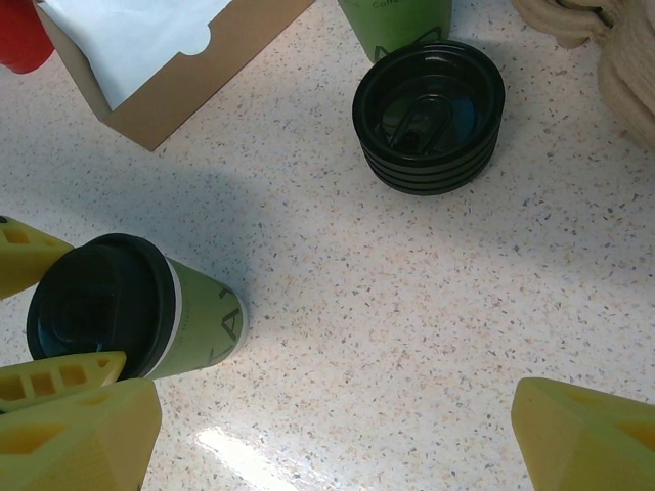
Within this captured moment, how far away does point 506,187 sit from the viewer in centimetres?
26.9

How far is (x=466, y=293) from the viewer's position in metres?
0.262

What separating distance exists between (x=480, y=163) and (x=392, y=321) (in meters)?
0.117

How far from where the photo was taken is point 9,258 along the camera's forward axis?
0.198 m

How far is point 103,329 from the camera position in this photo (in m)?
0.199

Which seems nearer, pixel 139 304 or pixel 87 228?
pixel 139 304

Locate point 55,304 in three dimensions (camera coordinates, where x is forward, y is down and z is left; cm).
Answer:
(20.9, 2.9, 14.4)

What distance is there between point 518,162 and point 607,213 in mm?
62

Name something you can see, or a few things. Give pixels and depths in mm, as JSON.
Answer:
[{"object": "speckled worktop", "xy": [409, 307], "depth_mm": 271}, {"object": "green paper takeout coffee", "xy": [200, 323], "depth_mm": 235}]

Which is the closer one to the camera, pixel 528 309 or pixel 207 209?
pixel 528 309

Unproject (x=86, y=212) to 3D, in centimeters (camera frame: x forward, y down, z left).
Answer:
(39.4, -3.7, 24.1)

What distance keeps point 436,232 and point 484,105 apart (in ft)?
0.282

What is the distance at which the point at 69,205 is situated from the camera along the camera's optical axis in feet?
1.329

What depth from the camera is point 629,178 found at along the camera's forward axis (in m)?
0.245

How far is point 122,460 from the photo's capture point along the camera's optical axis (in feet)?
0.259

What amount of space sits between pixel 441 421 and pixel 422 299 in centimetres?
7.8

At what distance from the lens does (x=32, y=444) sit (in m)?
0.072

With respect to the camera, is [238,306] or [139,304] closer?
[139,304]
